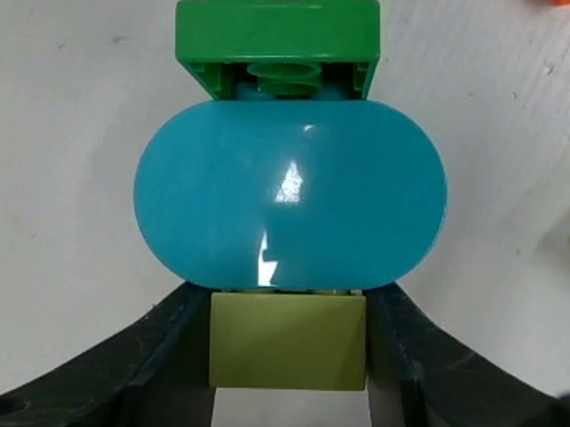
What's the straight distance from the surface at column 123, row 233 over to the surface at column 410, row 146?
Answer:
That's roughly 9.4 centimeters.
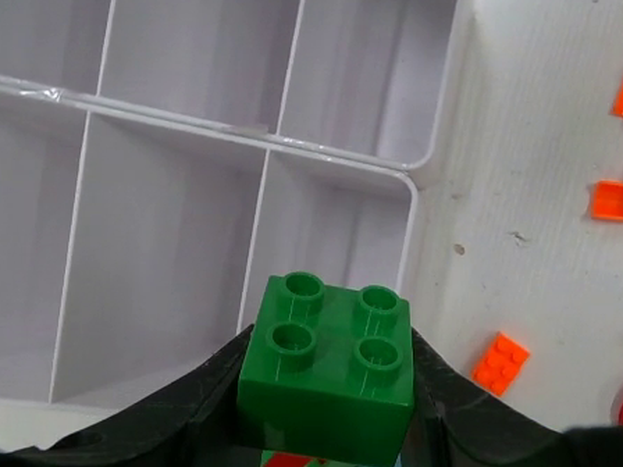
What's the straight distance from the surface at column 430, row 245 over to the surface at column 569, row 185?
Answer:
That's roughly 6.7 centimeters.
